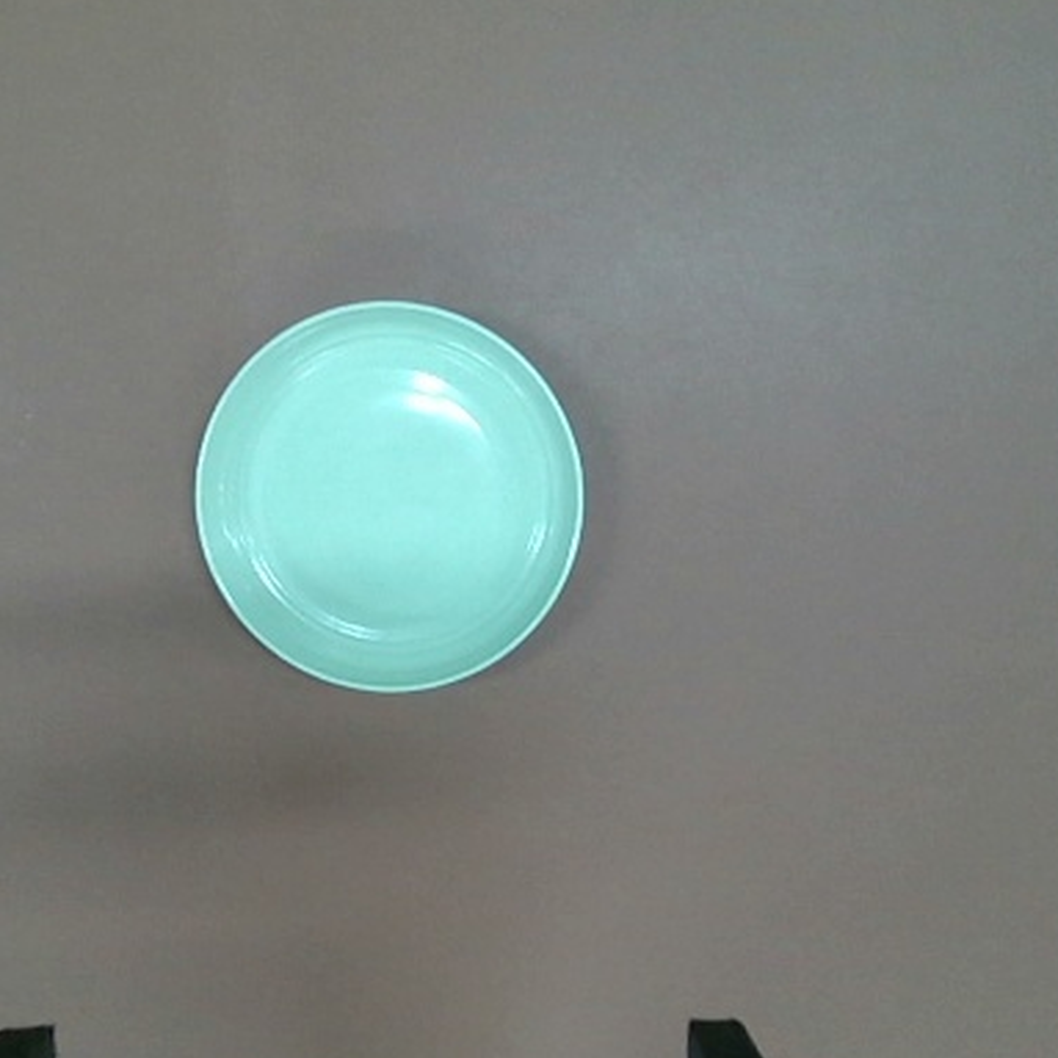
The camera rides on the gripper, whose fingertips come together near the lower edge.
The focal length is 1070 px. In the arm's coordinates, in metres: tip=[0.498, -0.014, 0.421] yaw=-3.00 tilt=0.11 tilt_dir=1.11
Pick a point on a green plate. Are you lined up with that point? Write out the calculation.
Green plate: at (390, 495)
Where the gripper would land: (463, 603)
Offset right in the image ≈ -0.038 m
Offset up in the image ≈ 0.058 m
Image right, in the arm's axes = (cos(yaw), sin(yaw)) = (cos(-3.00), sin(-3.00)) = (-0.990, -0.141)
Image up, in the arm's axes = (-sin(yaw), cos(yaw)) = (0.141, -0.990)
Move = offset right · image right + offset up · image up = -0.038 · (-0.990, -0.141) + 0.058 · (0.141, -0.990) = (0.046, -0.052) m
Goal = tip + move = (0.498, -0.014) + (0.046, -0.052) = (0.544, -0.066) m
Distance to move = √(0.046² + (-0.052)²) = 0.069 m
Lined up (within 0.02 m)? 0.069 ≥ 0.02, so no
